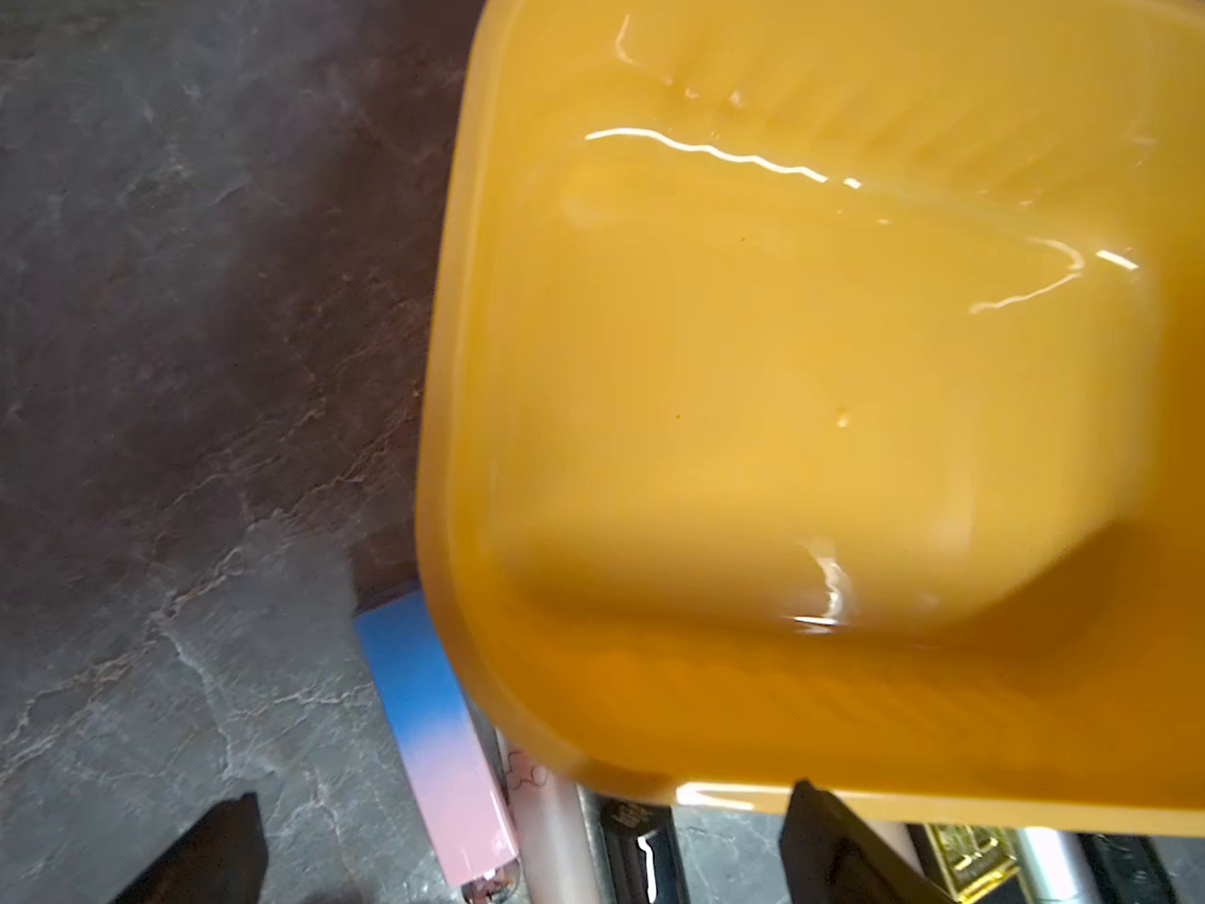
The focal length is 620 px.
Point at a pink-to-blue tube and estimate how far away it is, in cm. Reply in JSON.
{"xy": [437, 740], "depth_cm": 15.4}
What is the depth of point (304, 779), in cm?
16.7
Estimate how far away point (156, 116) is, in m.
0.160
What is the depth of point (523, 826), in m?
0.160
